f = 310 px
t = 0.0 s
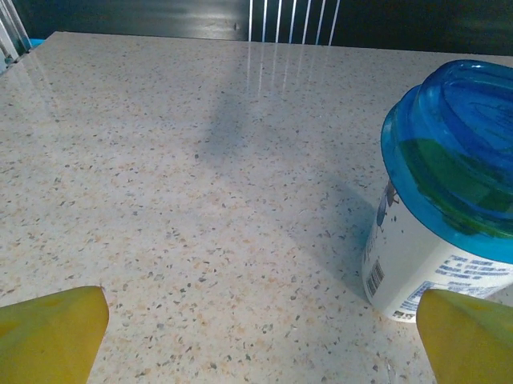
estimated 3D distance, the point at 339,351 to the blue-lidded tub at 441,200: 10.2 cm
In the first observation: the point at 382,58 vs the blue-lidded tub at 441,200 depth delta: 31.5 cm
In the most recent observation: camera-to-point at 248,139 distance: 27.5 cm
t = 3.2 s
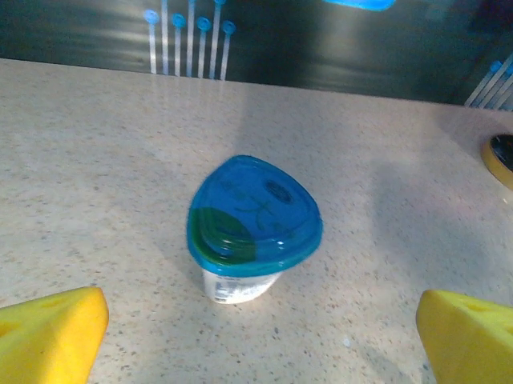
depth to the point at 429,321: 8.4 cm
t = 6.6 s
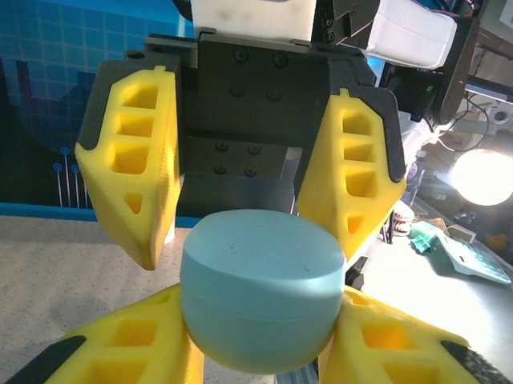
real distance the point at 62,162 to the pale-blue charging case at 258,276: 74.4 cm
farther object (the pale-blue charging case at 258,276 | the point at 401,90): the point at 401,90
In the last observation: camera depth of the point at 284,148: 15.3 cm
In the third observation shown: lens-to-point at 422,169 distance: 93.3 cm
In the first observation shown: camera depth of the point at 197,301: 17.2 cm
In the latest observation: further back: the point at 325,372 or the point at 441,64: the point at 441,64
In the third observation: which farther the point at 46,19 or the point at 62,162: the point at 62,162
